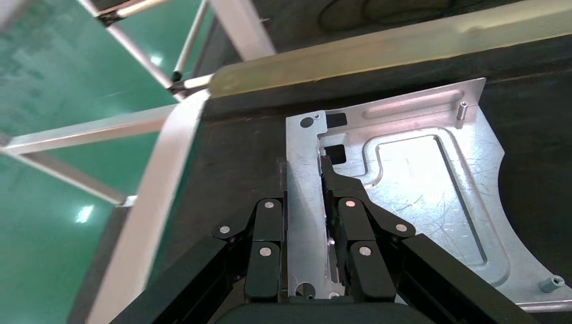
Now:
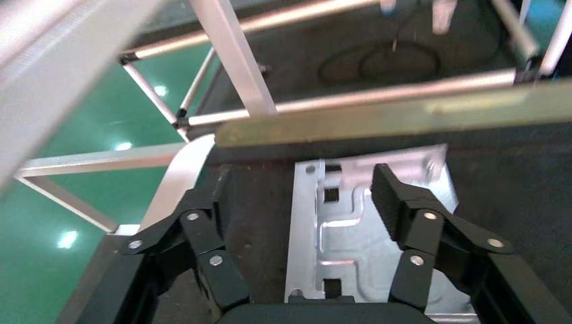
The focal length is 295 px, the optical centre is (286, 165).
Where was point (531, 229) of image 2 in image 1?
out of view
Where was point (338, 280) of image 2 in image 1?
hidden
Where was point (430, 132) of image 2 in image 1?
[464, 57]
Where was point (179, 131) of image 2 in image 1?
[175, 96]
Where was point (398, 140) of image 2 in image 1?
[424, 70]
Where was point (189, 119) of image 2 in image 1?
[185, 82]
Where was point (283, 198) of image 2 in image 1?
hidden
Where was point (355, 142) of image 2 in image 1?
[371, 78]
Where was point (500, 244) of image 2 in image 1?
on the gripper
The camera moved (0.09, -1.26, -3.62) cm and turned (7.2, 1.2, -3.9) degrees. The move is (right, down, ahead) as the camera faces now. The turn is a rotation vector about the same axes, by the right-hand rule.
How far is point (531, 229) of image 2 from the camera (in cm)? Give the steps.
In image 1: out of view, so can't triangulate
Depth by eye ≈ 18.2 cm
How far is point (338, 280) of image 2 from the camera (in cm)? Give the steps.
In image 1: hidden, so can't triangulate
Depth by eye ≈ 19.9 cm
